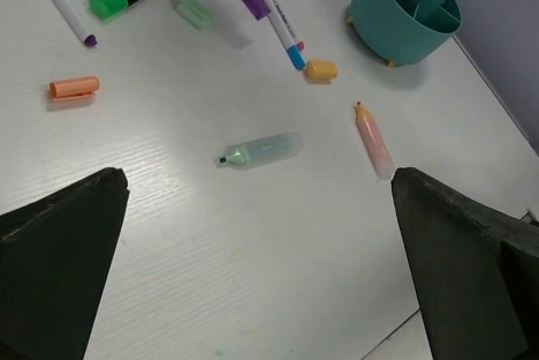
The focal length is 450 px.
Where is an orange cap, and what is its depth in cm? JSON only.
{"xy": [67, 90], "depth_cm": 39.7}
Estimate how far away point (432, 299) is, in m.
0.12
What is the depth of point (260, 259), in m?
0.42
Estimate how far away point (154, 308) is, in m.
0.36
